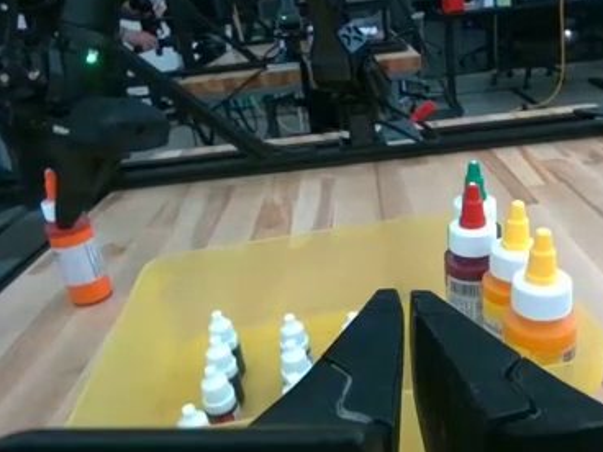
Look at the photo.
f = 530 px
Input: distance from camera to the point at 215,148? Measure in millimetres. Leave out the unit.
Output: 867
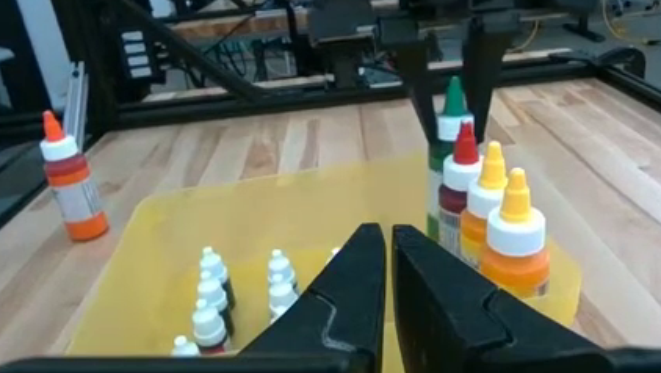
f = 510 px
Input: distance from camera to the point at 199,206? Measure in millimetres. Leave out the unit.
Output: 392
